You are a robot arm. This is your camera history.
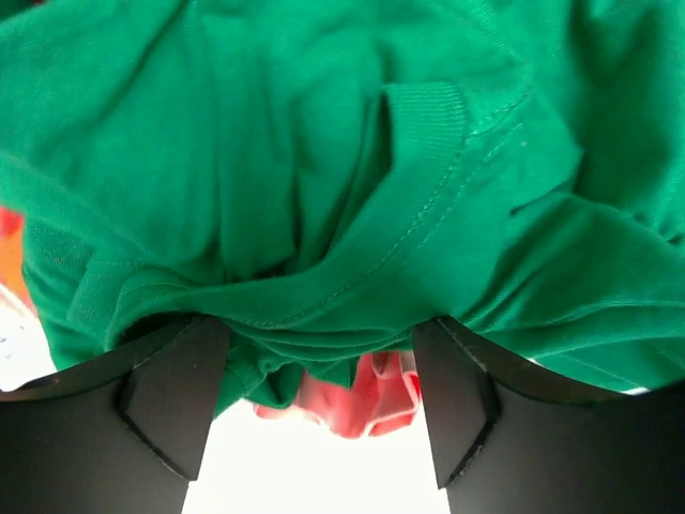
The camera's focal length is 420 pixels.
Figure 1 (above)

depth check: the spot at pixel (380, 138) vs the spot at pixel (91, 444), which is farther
The spot at pixel (380, 138)
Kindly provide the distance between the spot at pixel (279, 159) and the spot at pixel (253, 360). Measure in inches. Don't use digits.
Three inches
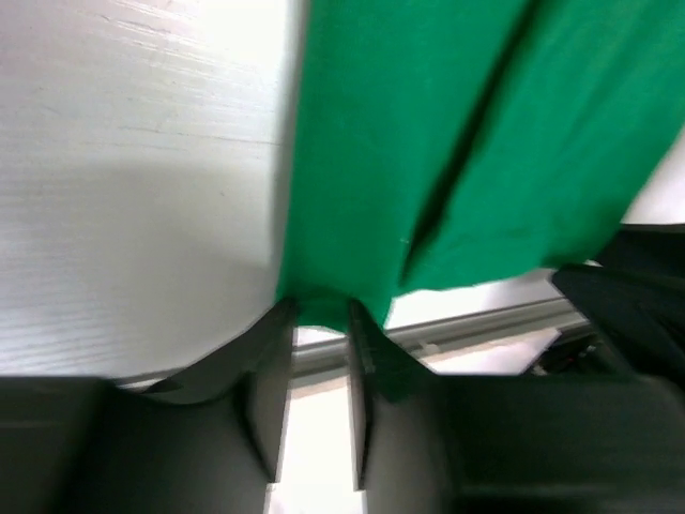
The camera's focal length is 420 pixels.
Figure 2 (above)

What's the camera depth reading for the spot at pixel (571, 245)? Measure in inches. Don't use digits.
Eight inches
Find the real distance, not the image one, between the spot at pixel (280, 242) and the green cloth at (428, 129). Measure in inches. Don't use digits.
Two inches
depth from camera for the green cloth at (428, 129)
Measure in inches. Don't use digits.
Five inches
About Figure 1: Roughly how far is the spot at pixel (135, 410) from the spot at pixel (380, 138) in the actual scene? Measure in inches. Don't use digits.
Three inches
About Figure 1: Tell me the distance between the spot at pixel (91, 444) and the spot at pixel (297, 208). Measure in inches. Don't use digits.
Three inches
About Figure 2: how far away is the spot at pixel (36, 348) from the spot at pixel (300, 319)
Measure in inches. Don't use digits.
Three inches
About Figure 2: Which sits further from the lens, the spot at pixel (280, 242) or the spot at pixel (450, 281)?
The spot at pixel (450, 281)
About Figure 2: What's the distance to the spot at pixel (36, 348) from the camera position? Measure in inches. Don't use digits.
Five inches
